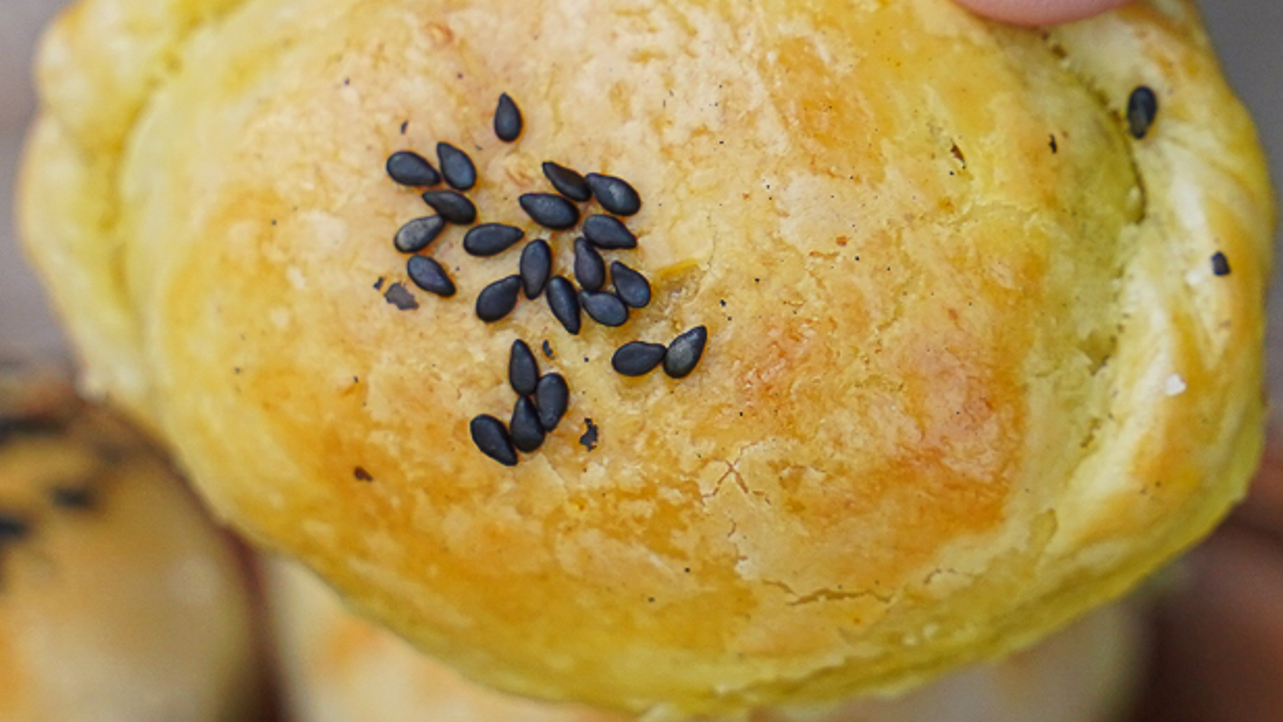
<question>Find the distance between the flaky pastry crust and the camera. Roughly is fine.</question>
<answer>Roughly 17cm</answer>
